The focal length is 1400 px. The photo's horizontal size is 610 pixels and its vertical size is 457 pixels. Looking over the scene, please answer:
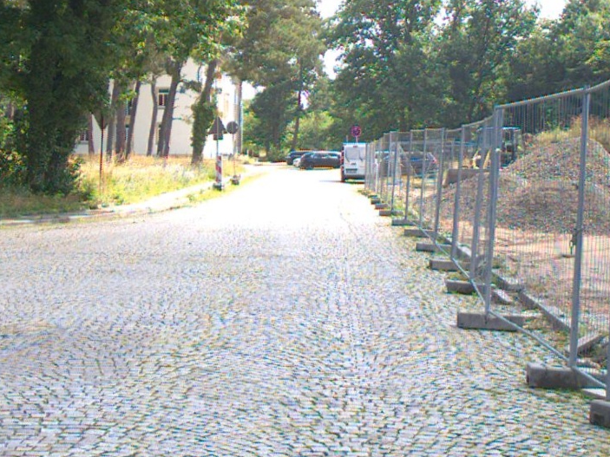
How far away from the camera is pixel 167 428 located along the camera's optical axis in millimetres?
7641

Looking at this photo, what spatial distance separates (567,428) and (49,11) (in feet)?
96.3

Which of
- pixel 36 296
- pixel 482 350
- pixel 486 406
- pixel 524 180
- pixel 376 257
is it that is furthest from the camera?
pixel 524 180

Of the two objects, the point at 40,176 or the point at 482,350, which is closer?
the point at 482,350

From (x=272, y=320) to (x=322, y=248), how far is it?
9.57m

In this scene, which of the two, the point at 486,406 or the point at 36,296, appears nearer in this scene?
the point at 486,406

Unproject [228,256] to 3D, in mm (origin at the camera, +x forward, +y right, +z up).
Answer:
(20476, -1113, -386)

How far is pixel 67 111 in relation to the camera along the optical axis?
37.1 meters

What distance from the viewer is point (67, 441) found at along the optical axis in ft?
23.9

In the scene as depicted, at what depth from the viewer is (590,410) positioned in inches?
341

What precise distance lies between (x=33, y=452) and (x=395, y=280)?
10.8 metres

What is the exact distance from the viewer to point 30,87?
36207 mm

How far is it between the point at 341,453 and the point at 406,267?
12.2m

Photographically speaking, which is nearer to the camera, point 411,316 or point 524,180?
point 411,316

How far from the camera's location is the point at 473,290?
54.0 feet

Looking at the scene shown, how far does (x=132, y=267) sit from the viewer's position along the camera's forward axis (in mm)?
18059

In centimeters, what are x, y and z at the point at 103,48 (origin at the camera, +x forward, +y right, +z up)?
(3528, -512, 434)

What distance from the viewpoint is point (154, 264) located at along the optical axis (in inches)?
723

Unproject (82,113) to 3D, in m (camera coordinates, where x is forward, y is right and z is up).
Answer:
(37.52, -6.00, 2.98)

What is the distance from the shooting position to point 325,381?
9390 millimetres

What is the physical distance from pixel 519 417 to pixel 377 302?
6.44 metres

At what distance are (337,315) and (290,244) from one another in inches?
369

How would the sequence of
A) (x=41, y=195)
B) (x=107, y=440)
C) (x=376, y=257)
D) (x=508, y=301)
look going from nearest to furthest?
(x=107, y=440) < (x=508, y=301) < (x=376, y=257) < (x=41, y=195)
